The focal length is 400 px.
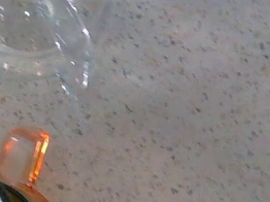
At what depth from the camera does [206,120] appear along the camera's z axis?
0.270 metres

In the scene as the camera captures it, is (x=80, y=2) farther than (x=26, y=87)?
Yes

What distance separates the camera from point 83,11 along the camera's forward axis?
11.04 inches

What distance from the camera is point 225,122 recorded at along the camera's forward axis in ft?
0.890

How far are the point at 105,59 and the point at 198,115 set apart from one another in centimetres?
7.1

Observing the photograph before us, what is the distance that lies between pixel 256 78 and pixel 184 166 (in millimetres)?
76

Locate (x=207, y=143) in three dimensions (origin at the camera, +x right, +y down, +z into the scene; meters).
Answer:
(0.046, 0.028, 0.266)

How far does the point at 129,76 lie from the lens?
0.891 ft

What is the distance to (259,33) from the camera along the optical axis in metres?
0.291

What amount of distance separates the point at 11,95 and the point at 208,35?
0.137m

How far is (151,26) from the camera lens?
0.283 meters

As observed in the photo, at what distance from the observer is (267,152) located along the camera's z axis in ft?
0.882

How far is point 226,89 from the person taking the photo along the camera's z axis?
0.910 feet

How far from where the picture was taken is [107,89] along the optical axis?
267mm

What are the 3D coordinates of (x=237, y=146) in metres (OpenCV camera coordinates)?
(0.064, 0.030, 0.268)

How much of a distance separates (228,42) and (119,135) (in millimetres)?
97

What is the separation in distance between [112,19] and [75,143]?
89 millimetres

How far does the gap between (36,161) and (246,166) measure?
0.435ft

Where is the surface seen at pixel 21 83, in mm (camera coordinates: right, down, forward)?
(-75, -12, 261)
